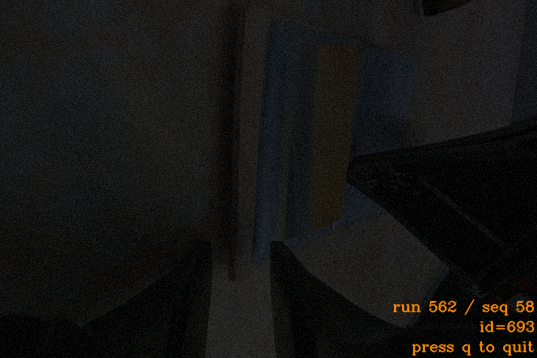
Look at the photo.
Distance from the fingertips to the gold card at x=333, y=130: 3.2in.
